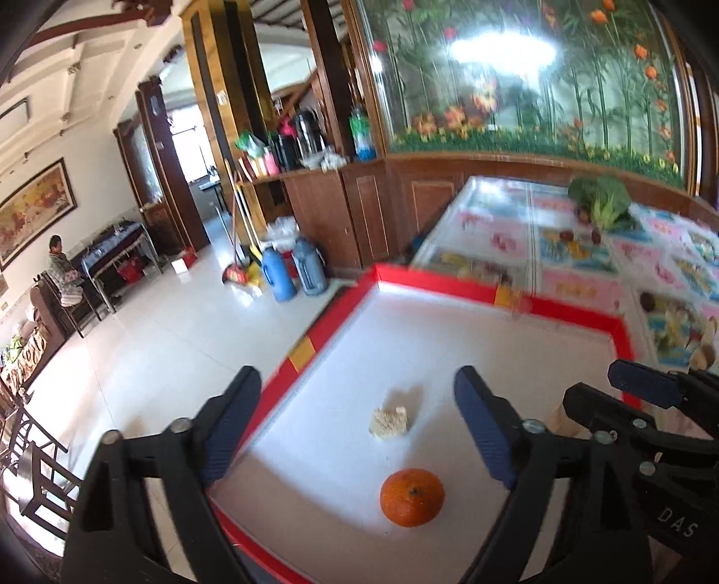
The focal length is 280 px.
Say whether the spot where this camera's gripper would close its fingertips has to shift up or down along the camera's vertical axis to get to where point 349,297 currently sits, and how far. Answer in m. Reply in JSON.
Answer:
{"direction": "up", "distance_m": 0.034}

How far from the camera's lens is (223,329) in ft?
5.275

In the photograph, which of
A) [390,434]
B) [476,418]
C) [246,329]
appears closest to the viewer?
[476,418]

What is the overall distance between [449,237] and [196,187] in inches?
185.59

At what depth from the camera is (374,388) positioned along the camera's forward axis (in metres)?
0.194

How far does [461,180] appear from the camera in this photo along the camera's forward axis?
3.903 ft

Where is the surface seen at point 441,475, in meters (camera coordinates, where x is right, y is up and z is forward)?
(0.050, -0.105, 0.133)

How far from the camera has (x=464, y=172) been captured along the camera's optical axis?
45.52 inches

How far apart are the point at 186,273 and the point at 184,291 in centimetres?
46.7

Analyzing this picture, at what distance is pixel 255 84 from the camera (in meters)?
1.514

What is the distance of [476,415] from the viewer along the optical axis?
0.267 ft

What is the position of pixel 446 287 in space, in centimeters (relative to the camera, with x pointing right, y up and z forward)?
(8.7, 0.9, 25.7)

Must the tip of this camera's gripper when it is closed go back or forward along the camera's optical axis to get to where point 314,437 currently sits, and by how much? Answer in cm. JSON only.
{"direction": "forward", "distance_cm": 3.8}

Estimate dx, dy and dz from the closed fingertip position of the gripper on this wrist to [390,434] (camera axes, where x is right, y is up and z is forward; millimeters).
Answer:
(22, -54, 32)

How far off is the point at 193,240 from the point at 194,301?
4.689 feet

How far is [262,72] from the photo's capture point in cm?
150.6

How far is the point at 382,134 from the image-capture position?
1277mm

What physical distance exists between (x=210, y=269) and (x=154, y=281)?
0.998m

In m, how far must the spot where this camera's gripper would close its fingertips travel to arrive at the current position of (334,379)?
0.083

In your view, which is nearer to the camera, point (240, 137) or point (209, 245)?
point (240, 137)

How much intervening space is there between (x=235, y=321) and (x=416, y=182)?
1.365 meters

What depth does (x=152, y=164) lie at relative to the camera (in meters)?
2.674

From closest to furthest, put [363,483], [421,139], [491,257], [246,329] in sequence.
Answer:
[363,483], [491,257], [421,139], [246,329]

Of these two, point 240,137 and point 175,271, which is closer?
point 240,137

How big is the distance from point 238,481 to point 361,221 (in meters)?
1.477

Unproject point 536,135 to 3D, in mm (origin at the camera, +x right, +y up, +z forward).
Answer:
(855, 763, 940)

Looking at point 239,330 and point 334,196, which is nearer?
point 334,196
